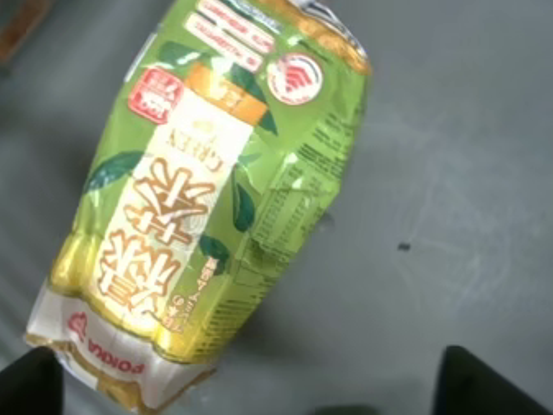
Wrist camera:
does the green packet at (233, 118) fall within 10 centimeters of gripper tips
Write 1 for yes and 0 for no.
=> 1
